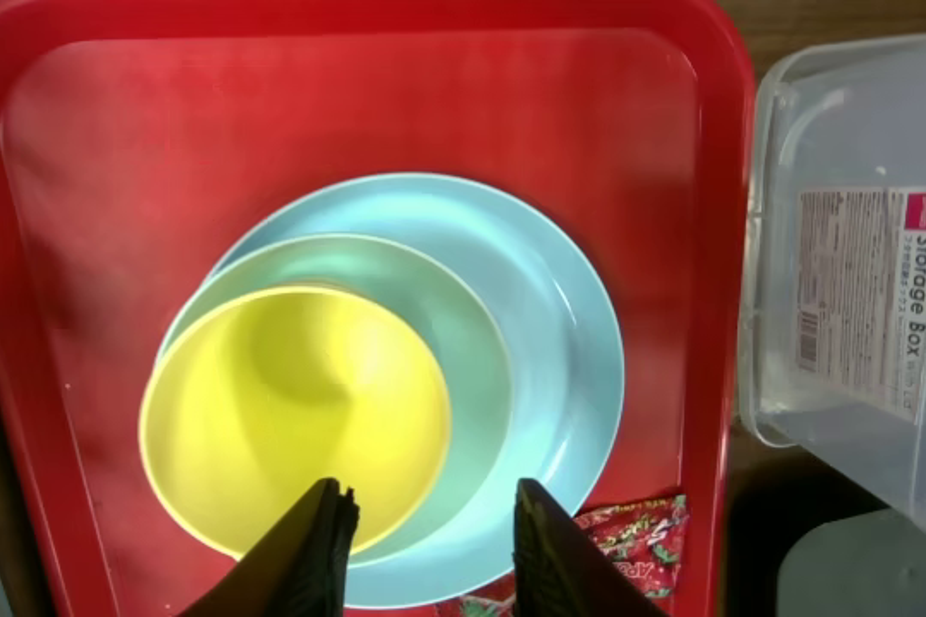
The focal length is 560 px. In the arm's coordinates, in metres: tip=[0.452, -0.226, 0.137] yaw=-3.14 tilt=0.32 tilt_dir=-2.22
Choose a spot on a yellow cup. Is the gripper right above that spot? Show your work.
Yellow cup: pixel (297, 396)
Spot straight below the gripper: (365, 329)
Offset right in the picture: about -0.027 m
Offset up in the picture: about -0.027 m
Picture right, in the arm's axes = (cos(yaw), sin(yaw)) = (cos(-3.14), sin(-3.14)) = (-1.000, -0.002)
Picture up, in the arm's axes = (-sin(yaw), cos(yaw)) = (0.002, -1.000)
Move = offset right * picture right + offset up * picture up = -0.027 * (-1.000, -0.002) + (-0.027) * (0.002, -1.000) = (0.027, 0.027) m
Target = tip + move = (0.452, -0.226) + (0.027, 0.027) = (0.479, -0.199) m
Length of the move = sqrt(0.027^2 + 0.027^2) = 0.038 m
Lined up (within 0.02 m)? 0.038 >= 0.02, so no
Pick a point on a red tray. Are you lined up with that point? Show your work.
Red tray: pixel (136, 119)
Spot straight below the gripper: (365, 329)
Offset right in the picture: about -0.079 m
Offset up in the picture: about 0.078 m
Picture right, in the arm's axes = (cos(yaw), sin(yaw)) = (cos(-3.14), sin(-3.14)) = (-1.000, -0.002)
Picture up, in the arm's axes = (-sin(yaw), cos(yaw)) = (0.002, -1.000)
Move = offset right * picture right + offset up * picture up = -0.079 * (-1.000, -0.002) + 0.078 * (0.002, -1.000) = (0.079, -0.078) m
Target = tip + move = (0.452, -0.226) + (0.079, -0.078) = (0.531, -0.304) m
Length of the move = sqrt(0.079^2 + (-0.078)^2) = 0.111 m
Lined up (within 0.02 m)? 0.111 >= 0.02, so no
